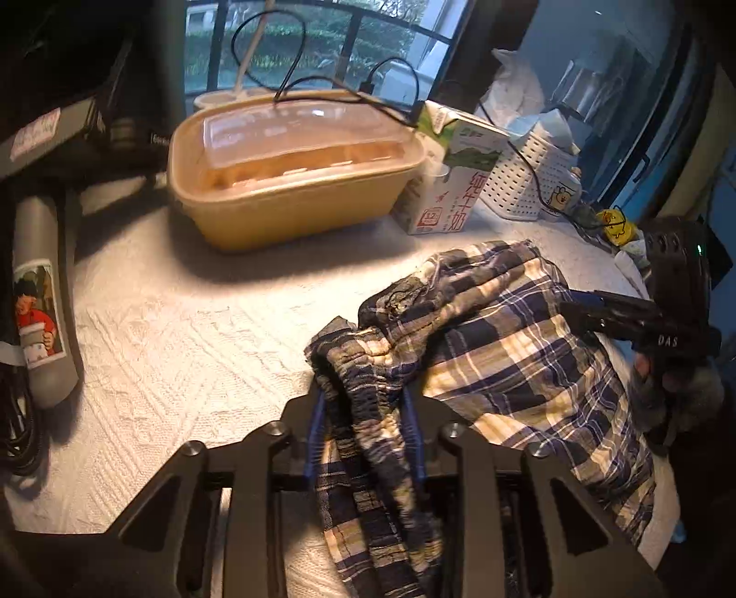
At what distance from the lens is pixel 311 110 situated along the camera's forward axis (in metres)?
0.158

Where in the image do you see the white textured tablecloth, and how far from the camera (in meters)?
(184, 331), 0.124 meters

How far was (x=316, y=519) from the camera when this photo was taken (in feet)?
0.297

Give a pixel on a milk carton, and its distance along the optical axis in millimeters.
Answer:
(456,184), 203 millimeters

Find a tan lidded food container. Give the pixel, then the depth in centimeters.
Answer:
[295,170], 13.7 centimeters

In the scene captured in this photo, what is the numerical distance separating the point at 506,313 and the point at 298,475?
0.121 meters

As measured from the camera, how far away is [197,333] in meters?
0.126

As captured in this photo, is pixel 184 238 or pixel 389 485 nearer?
pixel 389 485

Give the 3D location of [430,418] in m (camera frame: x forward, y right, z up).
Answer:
(0.085, 0.021, -0.037)

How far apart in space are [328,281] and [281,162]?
76 millimetres

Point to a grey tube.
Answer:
[42, 299]

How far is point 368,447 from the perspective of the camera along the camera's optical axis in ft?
0.295

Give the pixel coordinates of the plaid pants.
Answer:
(515,350)

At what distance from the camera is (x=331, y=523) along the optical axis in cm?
8.4

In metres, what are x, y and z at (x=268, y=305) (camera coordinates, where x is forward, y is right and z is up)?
(0.149, -0.053, 0.000)

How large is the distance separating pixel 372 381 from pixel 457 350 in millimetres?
48

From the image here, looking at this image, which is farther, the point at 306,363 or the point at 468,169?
the point at 468,169

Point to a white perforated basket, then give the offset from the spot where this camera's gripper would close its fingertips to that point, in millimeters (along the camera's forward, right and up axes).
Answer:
[515, 187], offset (145, 174, 171)

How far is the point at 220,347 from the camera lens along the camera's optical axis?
126 mm

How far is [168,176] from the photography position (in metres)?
0.116

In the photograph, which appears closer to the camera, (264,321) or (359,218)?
(264,321)

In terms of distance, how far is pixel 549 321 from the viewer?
0.142 meters

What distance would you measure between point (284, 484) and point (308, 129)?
180 millimetres
